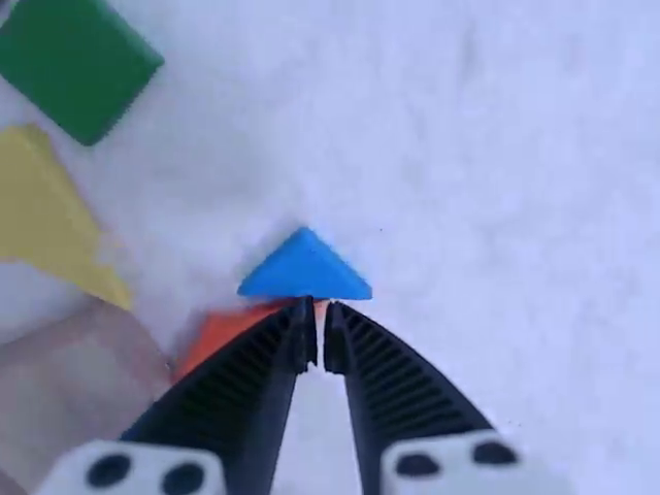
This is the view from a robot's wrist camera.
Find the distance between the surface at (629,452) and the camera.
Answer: ~202 mm
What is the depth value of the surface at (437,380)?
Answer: ~98 mm
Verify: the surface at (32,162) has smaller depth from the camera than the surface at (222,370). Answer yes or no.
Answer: no
